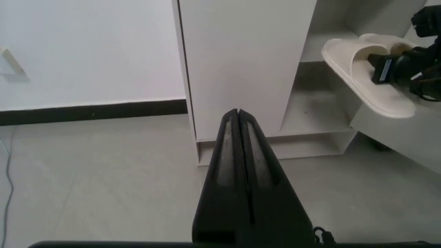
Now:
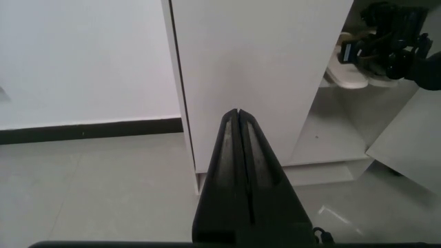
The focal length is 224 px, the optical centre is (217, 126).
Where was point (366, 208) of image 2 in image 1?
[349, 176]
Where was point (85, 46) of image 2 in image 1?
[98, 31]
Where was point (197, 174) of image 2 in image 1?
[197, 143]
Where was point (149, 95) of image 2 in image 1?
[154, 77]
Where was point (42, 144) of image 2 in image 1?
[56, 124]
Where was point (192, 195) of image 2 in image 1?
[193, 167]
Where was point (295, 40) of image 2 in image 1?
[277, 16]
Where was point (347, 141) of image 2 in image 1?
[331, 115]
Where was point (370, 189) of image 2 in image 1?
[353, 160]
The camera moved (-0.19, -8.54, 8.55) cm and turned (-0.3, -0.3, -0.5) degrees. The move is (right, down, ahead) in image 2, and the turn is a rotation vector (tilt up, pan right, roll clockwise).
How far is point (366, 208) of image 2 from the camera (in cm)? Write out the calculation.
Same point in image 1: (349, 176)
Lens distortion: small
With the camera's turn undone = (349, 176) rotated by (0.3, 0.3, 0.5) degrees = (350, 176)
Shift in y = 176 − 208 = -32 px
Pixels from centre = 176 − 126 = 50 px
Depth = (focal length × move down − pixels from centre × move ahead) / shift = (224 × (-8.54) − 50 × 8.55) / (-32) = (-1912.96 − 427.5) / (-32) = -2340.46 / (-32) = 73.1 cm
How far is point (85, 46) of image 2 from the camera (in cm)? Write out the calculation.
Same point in image 1: (98, 31)
Lens distortion: small
With the camera's turn undone = (98, 31) rotated by (0.3, 0.3, 0.5) degrees = (100, 29)
Shift in y = 29 − 46 = -17 px
Pixels from centre = 29 − 126 = -97 px
Depth = (focal length × move down − pixels from centre × move ahead) / shift = (224 × (-8.54) − (-97) × 8.55) / (-17) = (-1912.96 − (-829.35)) / (-17) = -1083.61 / (-17) = 63.7 cm
